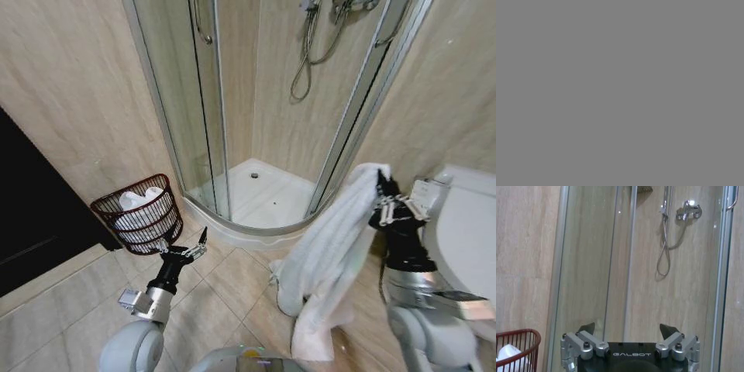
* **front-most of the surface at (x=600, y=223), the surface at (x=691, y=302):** surface at (x=600, y=223)
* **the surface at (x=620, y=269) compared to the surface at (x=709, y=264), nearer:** surface at (x=709, y=264)
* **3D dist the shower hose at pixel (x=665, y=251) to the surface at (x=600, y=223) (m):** 0.70
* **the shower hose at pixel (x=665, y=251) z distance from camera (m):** 1.33
